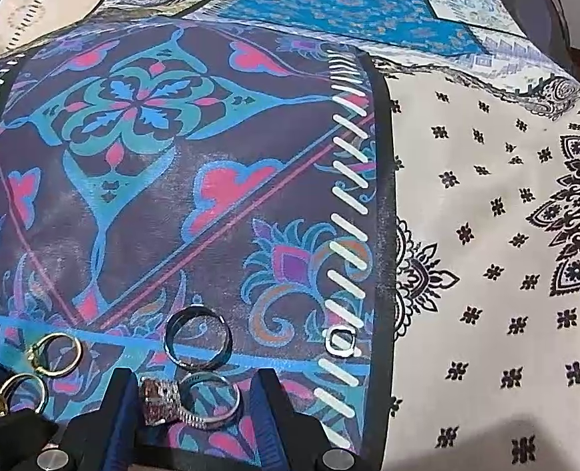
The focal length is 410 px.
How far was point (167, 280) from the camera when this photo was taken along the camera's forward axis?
13.8cm

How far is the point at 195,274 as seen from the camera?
0.139 metres

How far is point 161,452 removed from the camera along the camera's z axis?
0.338 feet

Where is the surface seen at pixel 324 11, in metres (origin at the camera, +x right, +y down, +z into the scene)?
(0.046, -0.222, 0.369)

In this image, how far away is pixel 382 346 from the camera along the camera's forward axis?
0.128m

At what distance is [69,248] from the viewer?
14.2cm

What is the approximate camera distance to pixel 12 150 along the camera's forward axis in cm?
16.7

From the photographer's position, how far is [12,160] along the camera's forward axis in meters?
0.164

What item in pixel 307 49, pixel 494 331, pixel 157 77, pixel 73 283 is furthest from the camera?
pixel 307 49

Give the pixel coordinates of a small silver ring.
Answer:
(340,341)

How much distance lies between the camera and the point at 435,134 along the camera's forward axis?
0.510 ft

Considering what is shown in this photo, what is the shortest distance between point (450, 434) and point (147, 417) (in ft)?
0.289

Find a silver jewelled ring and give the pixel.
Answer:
[192, 401]

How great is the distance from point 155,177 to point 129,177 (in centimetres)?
1.1

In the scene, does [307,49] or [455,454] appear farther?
[307,49]

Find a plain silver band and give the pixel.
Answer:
[199,337]

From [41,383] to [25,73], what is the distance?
184mm

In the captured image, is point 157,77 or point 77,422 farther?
point 157,77

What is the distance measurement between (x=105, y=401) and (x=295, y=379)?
0.058 metres

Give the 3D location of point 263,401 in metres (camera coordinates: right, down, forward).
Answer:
(-0.006, 0.043, 0.101)
